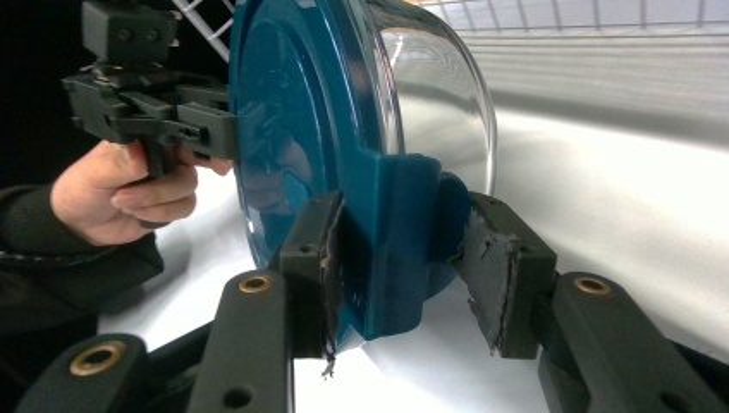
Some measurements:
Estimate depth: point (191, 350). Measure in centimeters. approximately 6.3 cm
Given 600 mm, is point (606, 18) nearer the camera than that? yes
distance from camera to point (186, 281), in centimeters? approximately 33.1 cm
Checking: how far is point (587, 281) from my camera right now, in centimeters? approximately 7.0 cm
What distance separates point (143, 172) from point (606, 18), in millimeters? approximately 314 mm
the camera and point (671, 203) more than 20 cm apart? no
